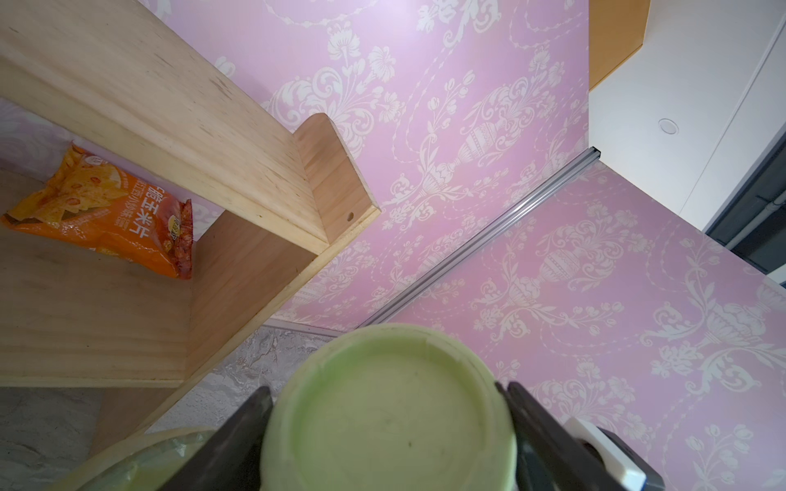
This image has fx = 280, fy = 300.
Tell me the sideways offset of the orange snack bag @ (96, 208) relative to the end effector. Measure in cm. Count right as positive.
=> -29.5
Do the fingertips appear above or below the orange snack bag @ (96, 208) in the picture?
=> below
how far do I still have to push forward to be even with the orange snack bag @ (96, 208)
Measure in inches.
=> 7.8
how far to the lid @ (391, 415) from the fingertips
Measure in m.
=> 0.005
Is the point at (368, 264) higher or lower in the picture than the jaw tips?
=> higher
